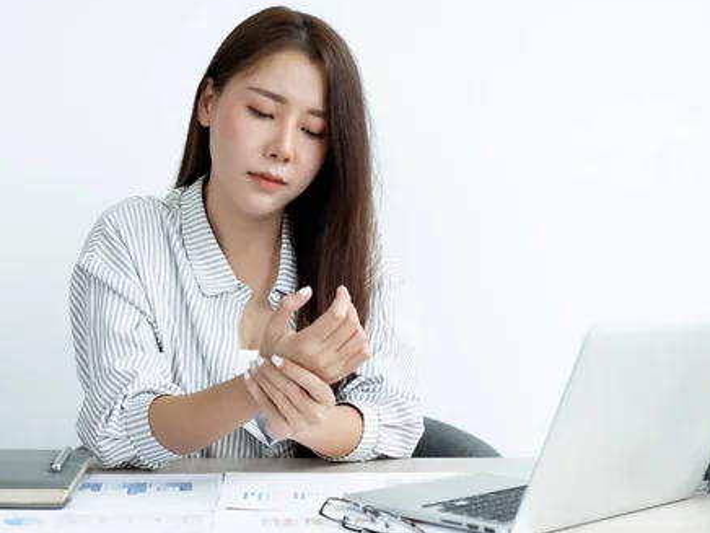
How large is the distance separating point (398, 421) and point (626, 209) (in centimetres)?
139

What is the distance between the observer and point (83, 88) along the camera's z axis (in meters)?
2.66

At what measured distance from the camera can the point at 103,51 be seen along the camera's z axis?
266cm

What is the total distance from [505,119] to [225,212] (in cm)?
108

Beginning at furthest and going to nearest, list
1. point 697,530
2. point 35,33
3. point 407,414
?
1. point 35,33
2. point 407,414
3. point 697,530

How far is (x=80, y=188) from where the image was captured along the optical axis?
266 cm

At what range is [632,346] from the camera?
3.89 ft

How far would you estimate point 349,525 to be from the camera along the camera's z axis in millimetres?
1209

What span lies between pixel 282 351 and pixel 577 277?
1.65 m

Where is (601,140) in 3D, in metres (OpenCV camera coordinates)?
(0.64, -0.32, 2.91)

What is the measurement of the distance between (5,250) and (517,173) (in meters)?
1.29

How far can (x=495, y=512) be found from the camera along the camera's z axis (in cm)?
126

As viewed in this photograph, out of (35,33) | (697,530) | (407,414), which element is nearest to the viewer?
(697,530)

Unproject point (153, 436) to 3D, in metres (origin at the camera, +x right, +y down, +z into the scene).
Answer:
(-0.29, 0.24, 1.58)

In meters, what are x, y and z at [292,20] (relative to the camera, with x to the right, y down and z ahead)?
(-0.11, -0.43, 1.95)

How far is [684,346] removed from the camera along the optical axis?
4.19 ft

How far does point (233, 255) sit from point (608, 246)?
49.9 inches

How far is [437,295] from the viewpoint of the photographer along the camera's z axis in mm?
2852

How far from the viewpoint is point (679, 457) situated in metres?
1.39

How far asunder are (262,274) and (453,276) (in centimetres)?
93

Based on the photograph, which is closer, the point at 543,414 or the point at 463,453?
the point at 463,453

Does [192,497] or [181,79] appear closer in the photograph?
[192,497]

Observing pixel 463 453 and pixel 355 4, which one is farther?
pixel 355 4
